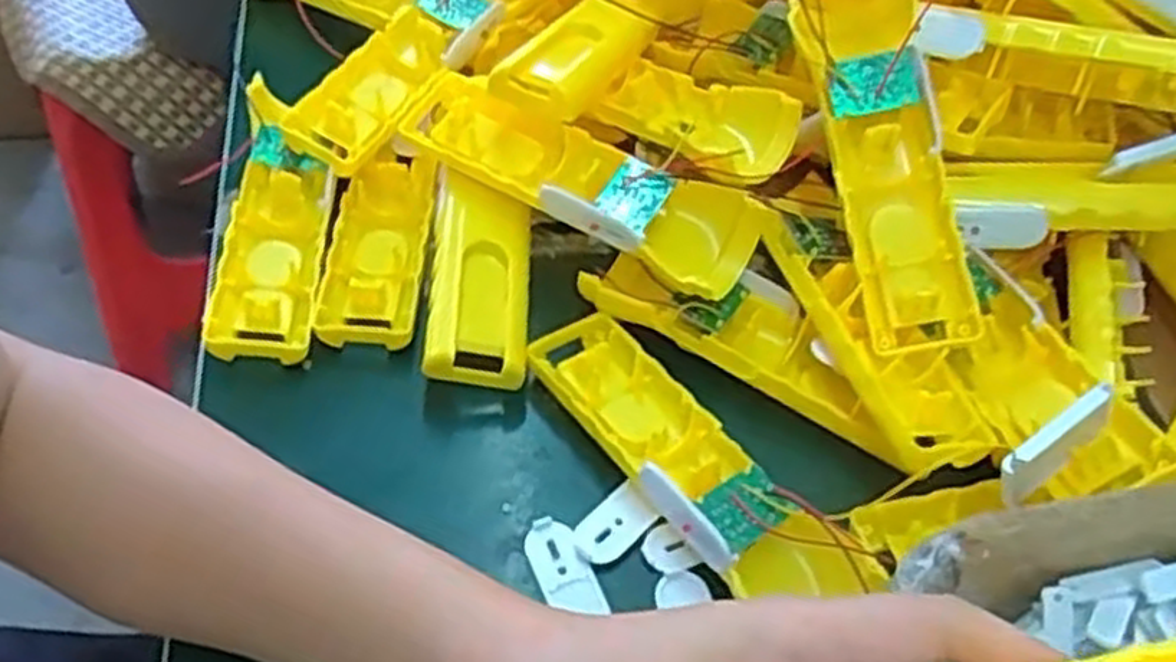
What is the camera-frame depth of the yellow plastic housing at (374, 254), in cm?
46.4
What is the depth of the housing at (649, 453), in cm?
40.4
